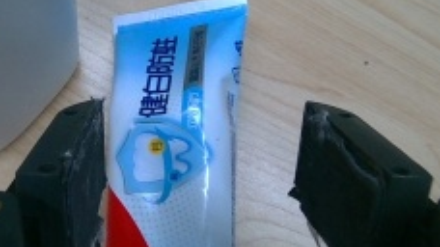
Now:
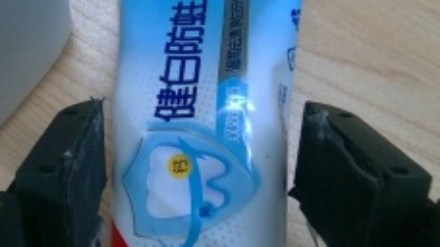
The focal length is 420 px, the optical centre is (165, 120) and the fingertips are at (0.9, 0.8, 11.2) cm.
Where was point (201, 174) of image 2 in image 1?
[171, 151]
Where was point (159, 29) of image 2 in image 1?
[142, 58]
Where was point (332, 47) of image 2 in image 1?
[275, 71]
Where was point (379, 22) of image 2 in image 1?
[309, 52]
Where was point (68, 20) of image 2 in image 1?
[76, 52]
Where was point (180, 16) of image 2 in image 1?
[157, 48]
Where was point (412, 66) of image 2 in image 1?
[336, 84]
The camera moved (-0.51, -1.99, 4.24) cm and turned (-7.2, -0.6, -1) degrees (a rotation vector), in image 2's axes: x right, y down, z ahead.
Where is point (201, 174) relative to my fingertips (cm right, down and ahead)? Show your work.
Same point in image 1: (171, 151)
Lens distortion: small
Corrected for the turn = (171, 151) rotated by (7.2, 0.6, 1) degrees = (175, 98)
Shift in y = 98 - 174 = -76 px
Pixels from centre = 98 - 120 = -22 px
Depth = (focal length * move down - pixels from centre * move ahead) / shift = (420 * (-1.99) - (-22) * 4.24) / (-76) = (-835.8 - (-93.28)) / (-76) = -742.52 / (-76) = 9.8 cm
Right of the camera = (x - centre x) * depth / focal length = (201 - 165) * 9.8 / 420 = 0.8 cm
Down from the camera = (y - centre y) * depth / focal length = (174 - 120) * 9.8 / 420 = 1.3 cm
From the fingertips = (right, down, depth) - fingertips = (0.8, 1.3, 9.8) - (0.9, 0.8, 11.2) = (-0.1, 0.5, -1.4) cm
Between the fingers? yes
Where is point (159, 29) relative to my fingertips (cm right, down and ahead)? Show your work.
Same point in image 1: (142, 58)
Lens distortion: small
Corrected for the turn = (142, 58) rotated by (7.2, 0.6, 1) degrees = (147, 2)
Shift in y = 2 - 29 = -27 px
Pixels from centre = 2 - 120 = -118 px
Depth = (focal length * move down - pixels from centre * move ahead) / shift = (420 * (-1.99) - (-118) * 4.24) / (-27) = (-835.8 - (-500.32)) / (-27) = -335.48 / (-27) = 12.4 cm
Right of the camera = (x - centre x) * depth / focal length = (159 - 165) * 12.4 / 420 = -0.2 cm
Down from the camera = (y - centre y) * depth / focal length = (29 - 120) * 12.4 / 420 = -2.7 cm
From the fingertips = (right, down, depth) - fingertips = (-0.2, -2.7, 12.4) - (0.9, 0.8, 11.2) = (-1.1, -3.5, 1.2) cm
Between the fingers? no
